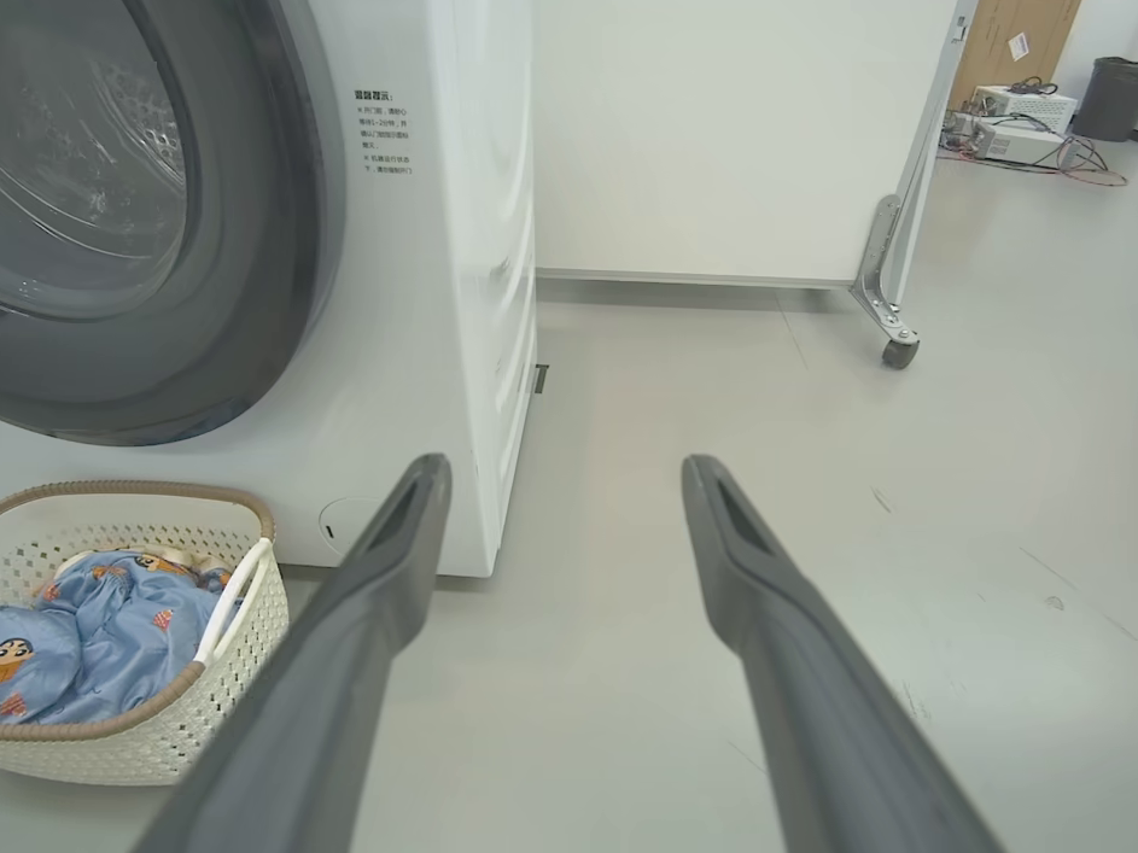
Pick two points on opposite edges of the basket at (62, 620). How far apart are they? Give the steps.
True size ≈ 26.1 cm
Edges: (56, 779), (68, 482)
Apparent size = sqrt((68 - 56)^2 + (779 - 482)^2) = 297 px
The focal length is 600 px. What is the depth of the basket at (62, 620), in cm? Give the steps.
Depth = focal length * true size / apparent size = 600 * 26.1 / 297 = 52.7 cm
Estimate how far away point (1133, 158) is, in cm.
214.7
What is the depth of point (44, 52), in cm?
37.9
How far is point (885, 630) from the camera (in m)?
0.610
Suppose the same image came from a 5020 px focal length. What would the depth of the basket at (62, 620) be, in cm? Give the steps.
Depth = focal length * true size / apparent size = 5020 * 26.1 / 297 = 441.2 cm
